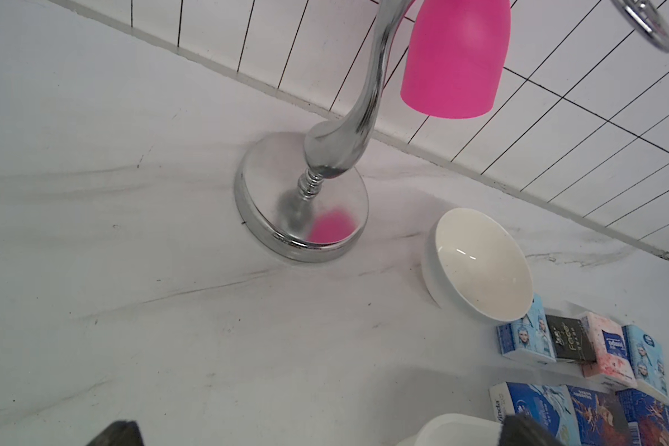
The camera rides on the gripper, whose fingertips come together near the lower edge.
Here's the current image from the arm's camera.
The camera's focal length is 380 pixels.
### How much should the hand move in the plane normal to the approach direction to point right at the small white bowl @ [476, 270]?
right: 7.5 inches and down: 6.0 inches

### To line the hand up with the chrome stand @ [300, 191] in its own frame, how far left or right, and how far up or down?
left: 0.2 inches and down: 2.4 inches

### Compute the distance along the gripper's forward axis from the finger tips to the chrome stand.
11.5 inches

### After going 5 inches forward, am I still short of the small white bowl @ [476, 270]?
yes

